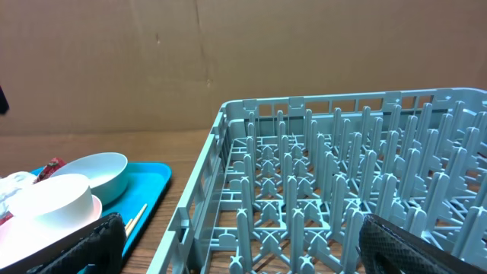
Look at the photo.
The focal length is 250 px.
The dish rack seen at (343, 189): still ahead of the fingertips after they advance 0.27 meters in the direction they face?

no

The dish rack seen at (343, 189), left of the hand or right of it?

Right for the dish rack seen at (343, 189).

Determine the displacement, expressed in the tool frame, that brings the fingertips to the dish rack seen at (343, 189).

Shift 0.111 meters right, 0.094 meters down and 0.149 meters forward.

